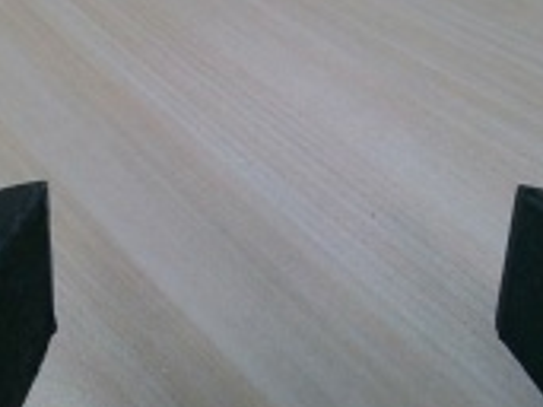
Compared with pixel (87, 224), is pixel (423, 71) closer to the camera?
Answer:
no
Compared with pixel (531, 230), is pixel (84, 240) closer to the camera?
Answer:
no
Compared with pixel (150, 357), is pixel (258, 116) closer to the camera?
Answer:
no
Give me the direct distance from pixel (430, 332) to pixel (150, 357). (Unit: centimetres) Reply in plain English.
Answer:
Going straight from pixel (430, 332) to pixel (150, 357) covers 5.7cm.
dist pixel (84, 240) to pixel (87, 224) (centimetres)? Reply in plain English.
Answer:
In the real scene, pixel (84, 240) and pixel (87, 224) are separated by 0.4cm, point to point.
Could you check if pixel (430, 332) is closer to the camera than 35cm?
Answer:
yes
If you measured straight from pixel (258, 116) to pixel (423, 71) with a ruler, what would you get (centimetres)? Reply in plain English.
Answer:
As the crow flies, pixel (258, 116) to pixel (423, 71) is 4.5cm.
